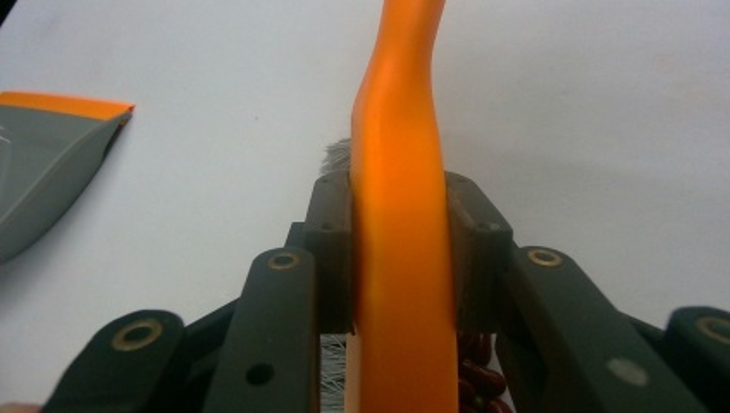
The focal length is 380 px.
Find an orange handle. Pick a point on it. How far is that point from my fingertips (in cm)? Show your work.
Where the fingertips would meet: pixel (394, 228), depth ≈ 11.2 cm
Orange handle: pixel (402, 348), depth ≈ 7.6 cm
Forward = object depth − fingertip depth = 7.6 − 11.2 = -3.6 cm
Right of the fingertips ≈ -0.1 cm
Down from the fingertips ≈ 2.2 cm
Straight-line distance = √(forward² + right² + down²) = √((-3.6)² + (-0.1)² + 2.2²) = 4.2 cm
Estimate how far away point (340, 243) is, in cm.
7.5
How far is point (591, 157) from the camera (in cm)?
12.9
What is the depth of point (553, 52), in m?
0.147
